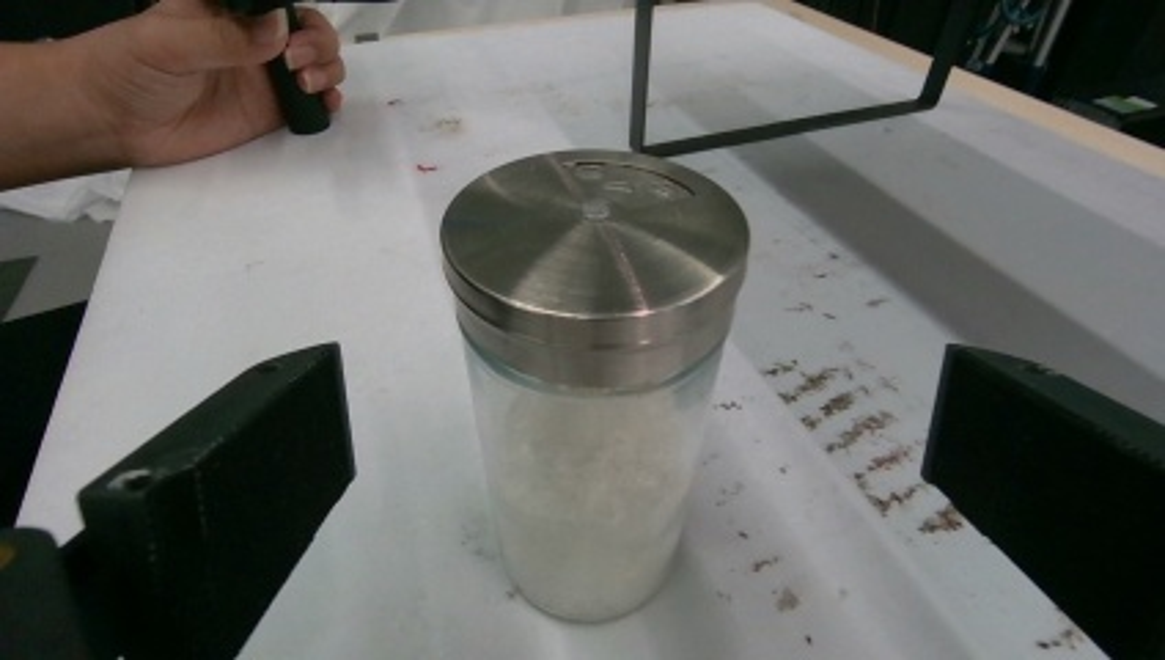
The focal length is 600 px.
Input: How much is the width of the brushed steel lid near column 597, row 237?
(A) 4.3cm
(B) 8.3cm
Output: A
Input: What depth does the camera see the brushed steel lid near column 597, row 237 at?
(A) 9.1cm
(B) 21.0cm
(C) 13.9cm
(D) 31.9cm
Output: A
